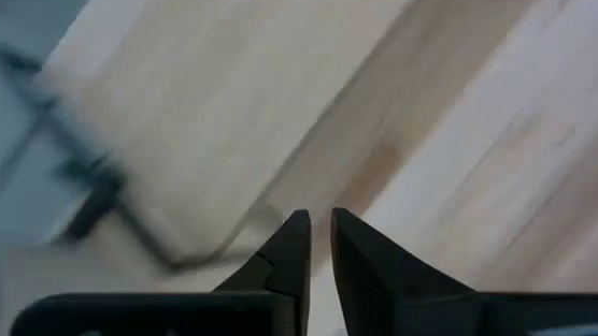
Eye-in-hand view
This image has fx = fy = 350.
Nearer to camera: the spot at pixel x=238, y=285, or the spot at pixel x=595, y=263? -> Closer: the spot at pixel x=238, y=285
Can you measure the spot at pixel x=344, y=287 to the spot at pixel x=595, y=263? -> The distance is about 26.0 cm.
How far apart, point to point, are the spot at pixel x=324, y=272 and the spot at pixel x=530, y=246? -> That's roughly 16.0 cm.
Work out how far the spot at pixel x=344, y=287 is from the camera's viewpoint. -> I'd estimate 8.7 cm.
